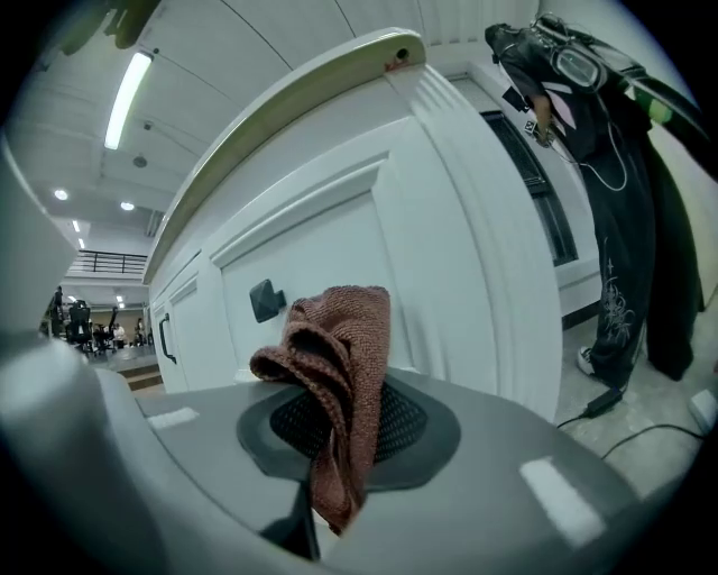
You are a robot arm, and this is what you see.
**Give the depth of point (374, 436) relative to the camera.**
About 7.4 centimeters.

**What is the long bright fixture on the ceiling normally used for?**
Lighting up the room

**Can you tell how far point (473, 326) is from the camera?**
About 8.8 centimeters.

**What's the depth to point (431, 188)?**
About 9.6 centimeters.

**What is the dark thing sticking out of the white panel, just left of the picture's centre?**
A square black knob

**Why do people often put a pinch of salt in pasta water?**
To season the pasta

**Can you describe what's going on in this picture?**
A fisheye view shows a gripper holding a brown towel in front of white panelled cabinetry. On the right, a person in dark clothes stands with equipment and cables, and on the left a large indoor space with ceiling lights and people stretches into the background.

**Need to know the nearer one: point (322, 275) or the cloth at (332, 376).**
The cloth at (332, 376).

